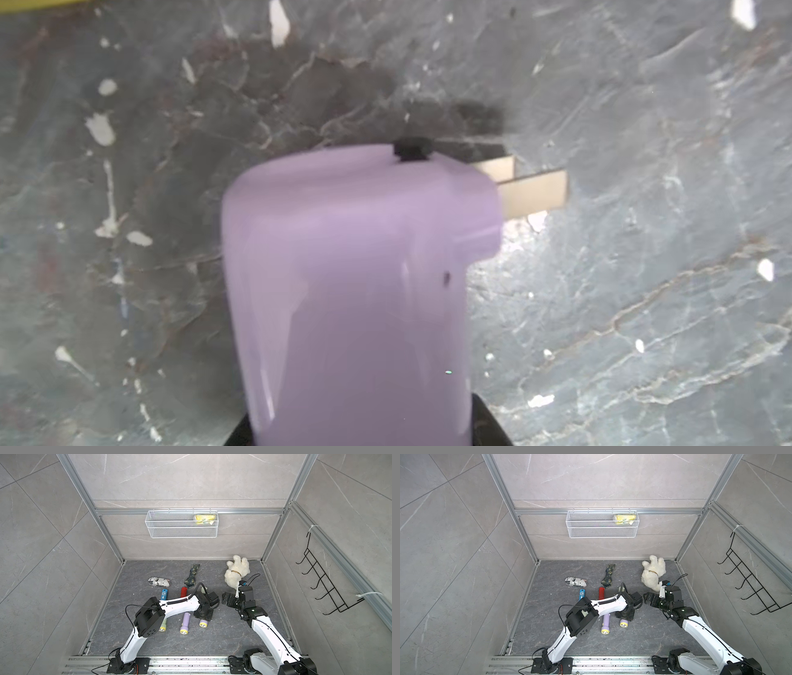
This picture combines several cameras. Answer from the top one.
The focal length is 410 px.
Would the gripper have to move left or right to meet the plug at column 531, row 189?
Right.
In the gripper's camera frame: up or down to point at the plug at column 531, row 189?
Up.
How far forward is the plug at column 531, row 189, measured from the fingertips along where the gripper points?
1.0 centimeters.
